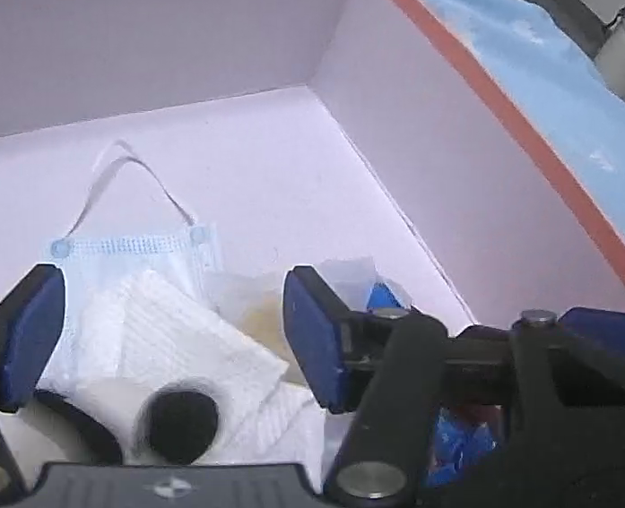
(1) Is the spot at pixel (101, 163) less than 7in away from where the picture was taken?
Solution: no
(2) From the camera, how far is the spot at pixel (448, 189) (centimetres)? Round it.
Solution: Estimated at 39cm.
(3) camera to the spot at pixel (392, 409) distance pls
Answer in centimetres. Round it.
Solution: 8cm from the camera.
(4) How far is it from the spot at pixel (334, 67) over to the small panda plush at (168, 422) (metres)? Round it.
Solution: 0.27m
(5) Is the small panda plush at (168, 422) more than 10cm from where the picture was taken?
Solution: yes
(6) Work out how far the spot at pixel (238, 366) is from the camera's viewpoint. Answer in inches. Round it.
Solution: Approximately 11in.
